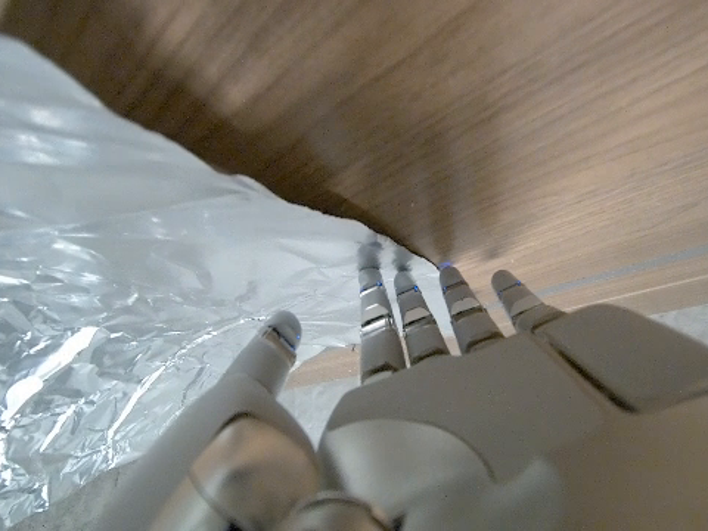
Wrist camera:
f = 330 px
**Verify: the spot at pixel (233,241) has smaller depth from the camera than the spot at pixel (216,278).**
Yes.

**How far is the spot at pixel (191,288) from where the picture was taken? Use metres. No need to be exact. Tell me briefly.**
0.18 m or so.

**In terms of distance from the camera, does the spot at pixel (334,65) exceed the spot at pixel (599,208)?**
No.

